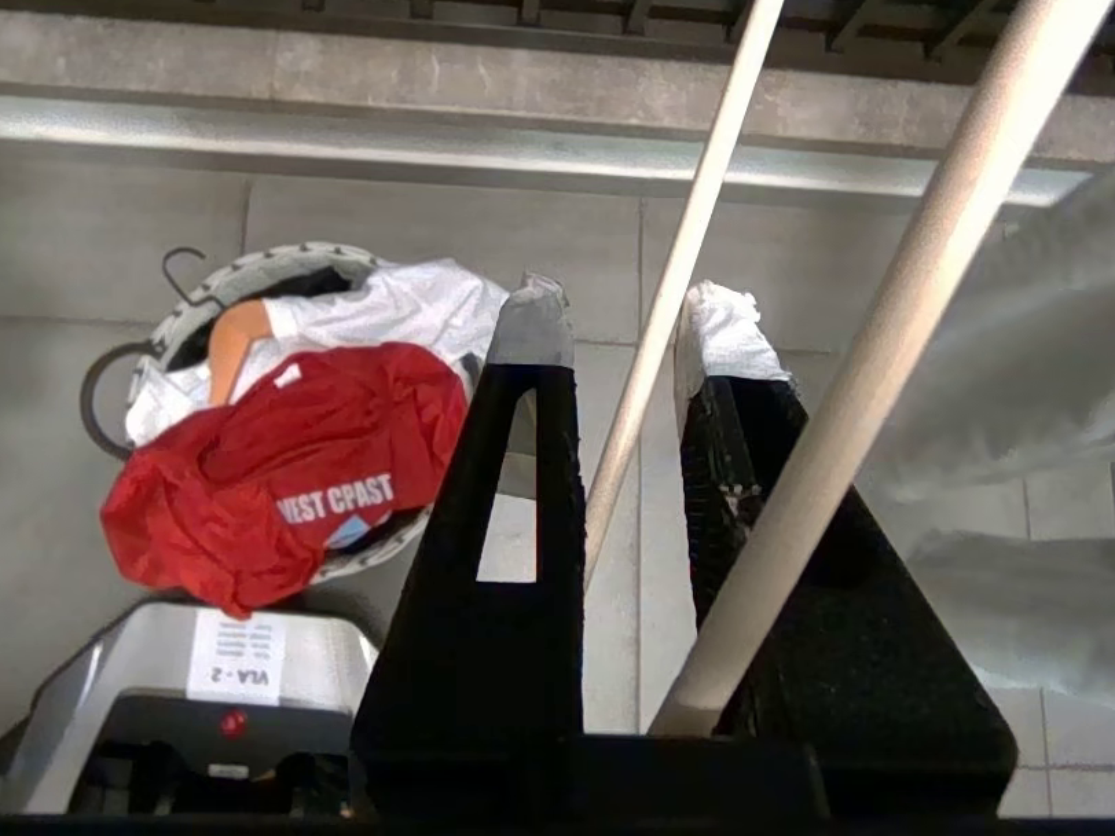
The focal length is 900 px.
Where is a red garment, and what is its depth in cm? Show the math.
Position in the image: (321, 455)
Edges: (122, 574), (458, 378)
Size in the image = sqrt((458 - 122)^2 + (574 - 378)^2) = 389 px
Physical size: about 41.4 cm
Depth = focal length * physical size / size in the image = 900 * 41.4 / 389 = 95.8 cm
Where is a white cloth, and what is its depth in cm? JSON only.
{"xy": [425, 304], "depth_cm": 95.6}
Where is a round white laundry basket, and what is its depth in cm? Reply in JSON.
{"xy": [278, 263], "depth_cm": 98.3}
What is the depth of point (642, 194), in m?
1.344
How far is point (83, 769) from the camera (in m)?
0.948
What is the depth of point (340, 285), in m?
1.027
